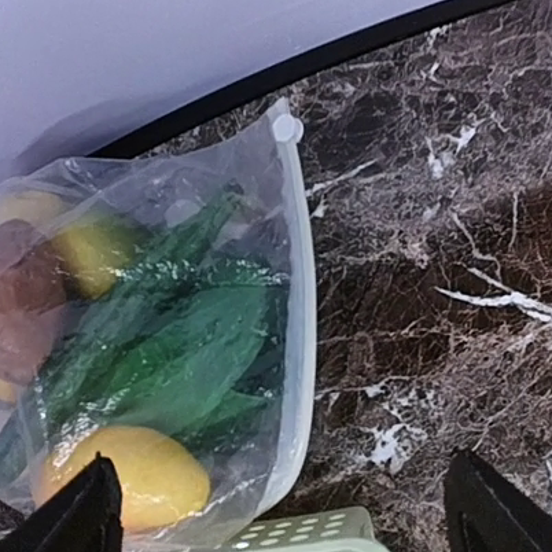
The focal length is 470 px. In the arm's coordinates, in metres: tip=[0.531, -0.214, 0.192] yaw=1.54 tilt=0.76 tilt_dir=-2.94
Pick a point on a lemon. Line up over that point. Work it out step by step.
Lemon: pixel (165, 484)
Going straight down, the gripper lands at: (348, 420)
Gap right in the picture ~ -0.071 m
Gap up in the picture ~ -0.023 m
Picture right, in the arm's axes = (cos(yaw), sin(yaw)) = (cos(1.54), sin(1.54)) = (0.031, 1.000)
Picture up, in the arm's axes = (-sin(yaw), cos(yaw)) = (-1.000, 0.031)
Move = gap right * picture right + gap up * picture up = -0.071 * (0.031, 1.000) + (-0.023) * (-1.000, 0.031) = (0.021, -0.072) m
Target = tip + move = (0.531, -0.214) + (0.021, -0.072) = (0.552, -0.286) m
Length of the move = sqrt(0.021**2 + (-0.072)**2) = 0.075 m
Lined up already (within 0.02 m)? 0.075 >= 0.02, so no
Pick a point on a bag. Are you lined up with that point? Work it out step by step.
Bag: pixel (138, 326)
Going straight down, the gripper lands at: (348, 420)
Gap right in the picture ~ -0.090 m
Gap up in the picture ~ 0.048 m
Picture right, in the arm's axes = (cos(yaw), sin(yaw)) = (cos(1.54), sin(1.54)) = (0.031, 1.000)
Picture up, in the arm's axes = (-sin(yaw), cos(yaw)) = (-1.000, 0.031)
Move = gap right * picture right + gap up * picture up = -0.090 * (0.031, 1.000) + 0.048 * (-1.000, 0.031) = (-0.051, -0.089) m
Target = tip + move = (0.531, -0.214) + (-0.051, -0.089) = (0.480, -0.303) m
Length of the move = sqrt((-0.051)**2 + (-0.089)**2) = 0.103 m
Lined up (within 0.02 m)? 0.103 >= 0.02, so no
